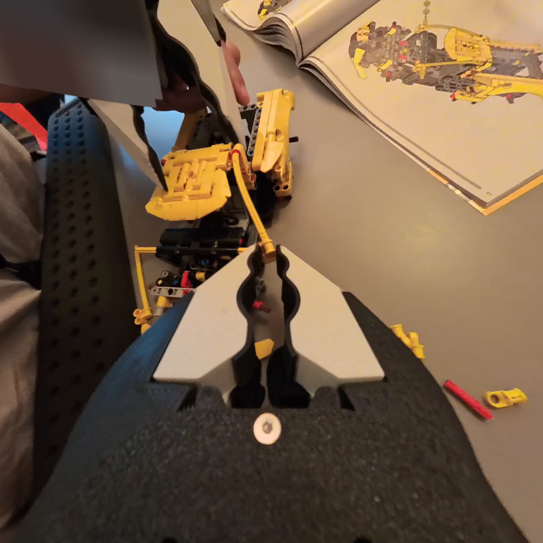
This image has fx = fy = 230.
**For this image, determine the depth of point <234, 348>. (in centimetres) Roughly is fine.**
Estimated at 7 centimetres.

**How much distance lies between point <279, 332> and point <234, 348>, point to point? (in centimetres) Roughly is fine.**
roughly 11 centimetres

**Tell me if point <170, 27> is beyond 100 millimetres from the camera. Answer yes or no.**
yes

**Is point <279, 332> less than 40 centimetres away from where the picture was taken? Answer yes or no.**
yes

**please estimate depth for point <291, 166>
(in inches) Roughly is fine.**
8 inches or so.

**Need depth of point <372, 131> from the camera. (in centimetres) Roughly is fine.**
It's about 22 centimetres away.

